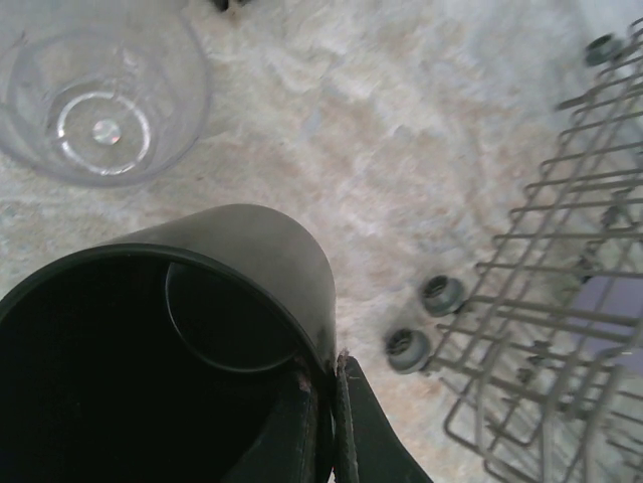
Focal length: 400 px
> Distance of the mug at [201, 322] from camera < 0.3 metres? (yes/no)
Yes.
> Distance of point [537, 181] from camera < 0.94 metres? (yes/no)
Yes.
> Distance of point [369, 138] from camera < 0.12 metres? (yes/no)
No.
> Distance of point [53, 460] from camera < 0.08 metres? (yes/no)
No.
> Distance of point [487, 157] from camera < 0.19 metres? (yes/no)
No.
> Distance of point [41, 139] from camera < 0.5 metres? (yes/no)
Yes.
